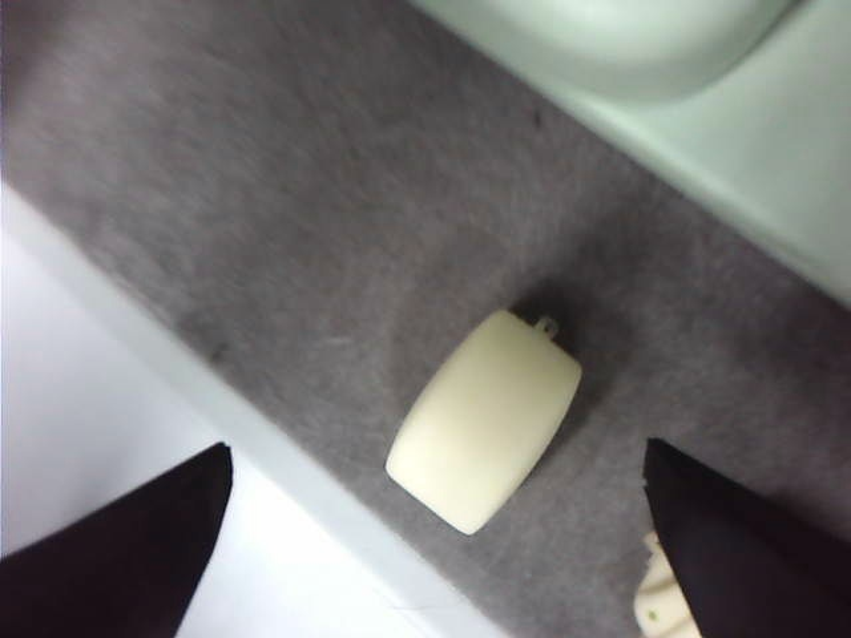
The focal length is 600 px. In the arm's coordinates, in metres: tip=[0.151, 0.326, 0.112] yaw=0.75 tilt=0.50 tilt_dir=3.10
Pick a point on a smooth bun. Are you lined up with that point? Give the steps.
Smooth bun: at (486, 419)
Spot straight below the gripper: (491, 425)
Offset right in the picture ≈ -0.001 m
Offset up in the picture ≈ 0.001 m
Picture right, in the arm's axes = (cos(yaw), sin(yaw)) = (cos(0.75), sin(0.75)) = (0.732, 0.682)
Picture up, in the arm's axes = (-sin(yaw), cos(yaw)) = (-0.682, 0.732)
Move = offset right × picture right + offset up × picture up = -0.001 × (0.732, 0.682) + 0.001 × (-0.682, 0.732) = (-0.001, 0.000) m
Target = tip + move = (0.151, 0.326) + (-0.001, 0.000) = (0.150, 0.326) m
Distance to move = √((-0.001)² + 0.000²) = 0.001 m
Lined up (within 0.02 m)? 0.001 < 0.02, so yes
